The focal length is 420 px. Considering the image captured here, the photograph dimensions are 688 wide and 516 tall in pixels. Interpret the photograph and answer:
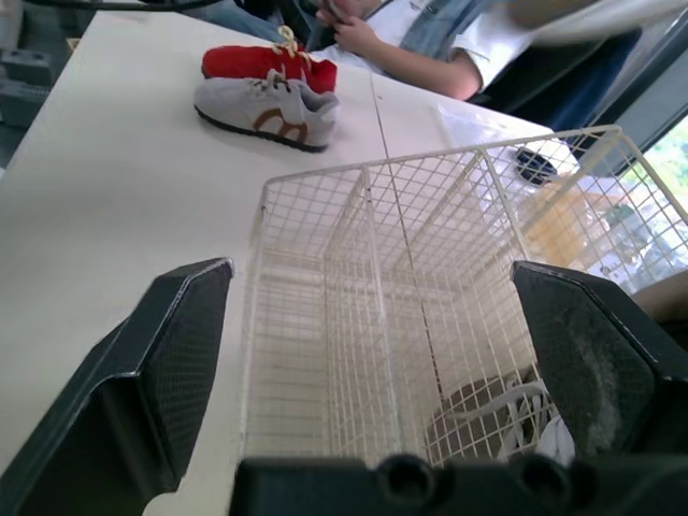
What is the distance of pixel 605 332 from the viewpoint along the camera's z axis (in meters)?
0.067

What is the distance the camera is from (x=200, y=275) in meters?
0.080

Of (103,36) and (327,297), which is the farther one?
(103,36)

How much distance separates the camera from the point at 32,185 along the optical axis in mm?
336

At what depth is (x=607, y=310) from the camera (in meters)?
0.068

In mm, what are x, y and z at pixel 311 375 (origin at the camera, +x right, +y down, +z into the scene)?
(-25, 86, 304)

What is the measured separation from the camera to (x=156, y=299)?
7.1cm

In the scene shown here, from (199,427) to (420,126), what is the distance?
567 mm

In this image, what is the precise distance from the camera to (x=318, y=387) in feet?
0.987

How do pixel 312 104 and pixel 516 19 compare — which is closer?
pixel 312 104

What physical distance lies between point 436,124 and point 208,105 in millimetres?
333

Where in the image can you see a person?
(410,42)

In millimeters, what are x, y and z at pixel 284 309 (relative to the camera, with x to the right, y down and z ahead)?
(-49, 41, 333)

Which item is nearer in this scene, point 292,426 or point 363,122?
point 292,426

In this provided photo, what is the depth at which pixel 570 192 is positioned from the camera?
0.349m

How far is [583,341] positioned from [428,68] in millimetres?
854

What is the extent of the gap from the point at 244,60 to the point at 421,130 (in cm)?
25.1

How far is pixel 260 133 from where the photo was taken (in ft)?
1.502
